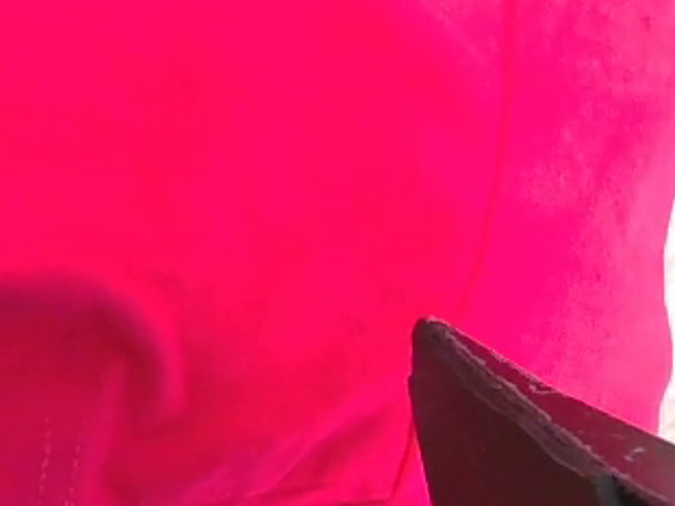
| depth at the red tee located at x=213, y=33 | 164 mm |
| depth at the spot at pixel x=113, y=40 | 155 mm |
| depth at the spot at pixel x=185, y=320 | 171 mm |
